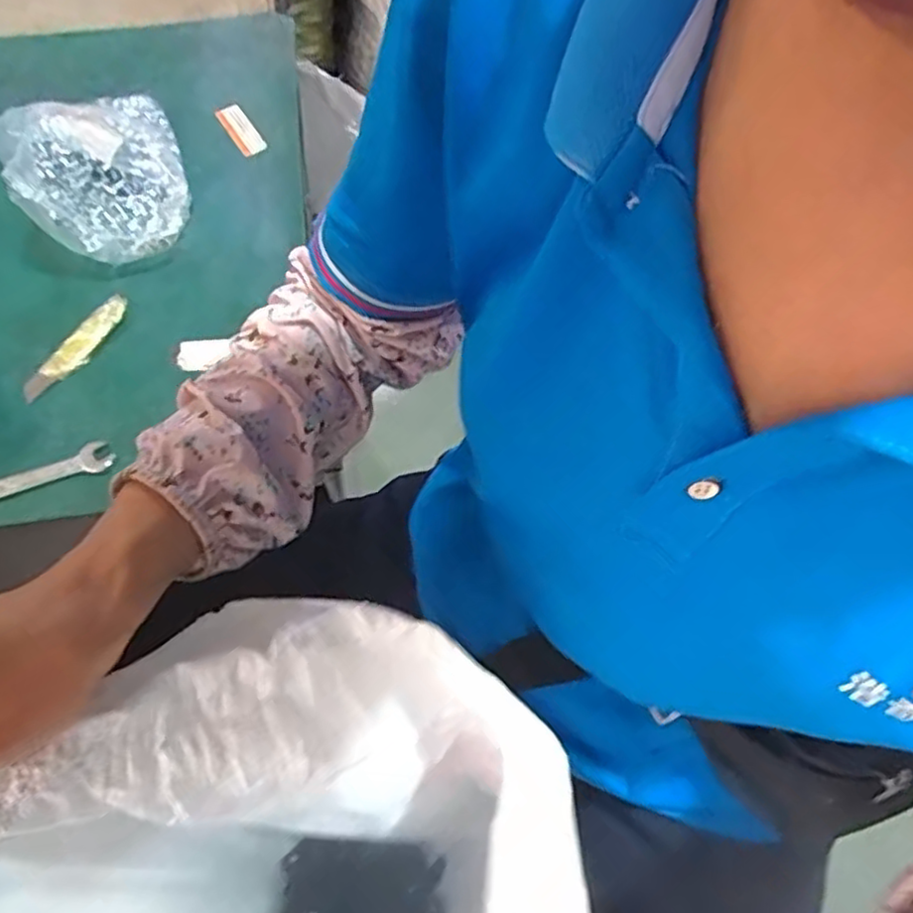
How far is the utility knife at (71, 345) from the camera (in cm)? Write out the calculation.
Edge pixels: (123, 297), (27, 403)
True size across the line of sight ≈ 11.9 cm
Apparent size = √((123 − 27)² + (403 − 297)²) = 143 px
Focal length ≈ 670 px
Depth = focal length × true size / apparent size = 670 × 11.9 / 143 = 55.8 cm
